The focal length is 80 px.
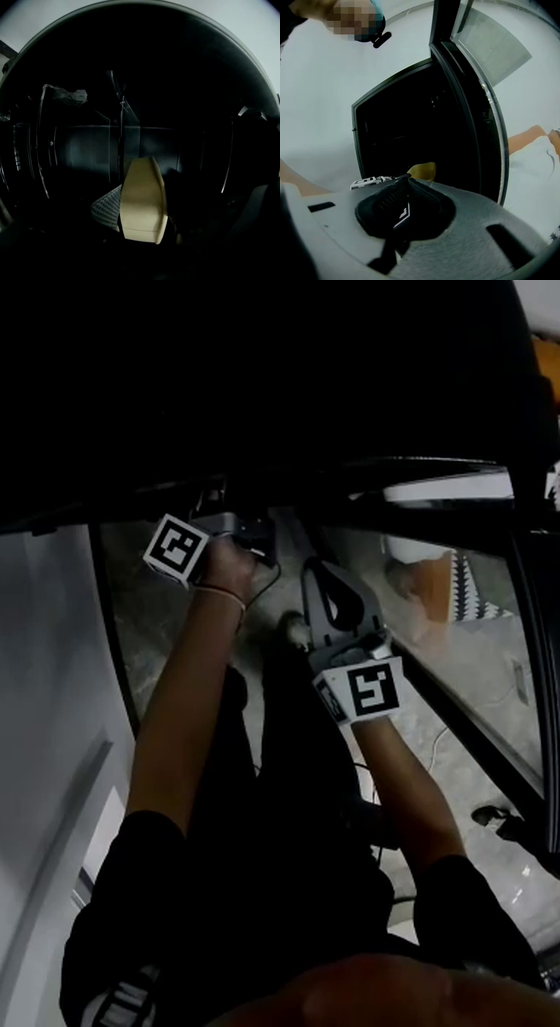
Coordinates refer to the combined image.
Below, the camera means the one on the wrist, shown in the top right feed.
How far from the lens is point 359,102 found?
242 millimetres

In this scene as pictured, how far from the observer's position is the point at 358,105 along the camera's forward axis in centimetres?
24.3

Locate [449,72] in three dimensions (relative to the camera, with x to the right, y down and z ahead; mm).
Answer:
(51, -106, 109)

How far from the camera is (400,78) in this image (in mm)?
193

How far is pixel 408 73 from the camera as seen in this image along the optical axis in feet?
0.606

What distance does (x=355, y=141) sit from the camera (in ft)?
0.799

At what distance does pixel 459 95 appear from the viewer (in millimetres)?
108

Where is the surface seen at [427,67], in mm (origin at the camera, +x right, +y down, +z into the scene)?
(25, -184, 171)

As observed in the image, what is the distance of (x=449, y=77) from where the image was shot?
0.368ft

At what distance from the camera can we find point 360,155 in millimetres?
239

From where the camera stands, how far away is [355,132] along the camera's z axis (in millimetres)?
245
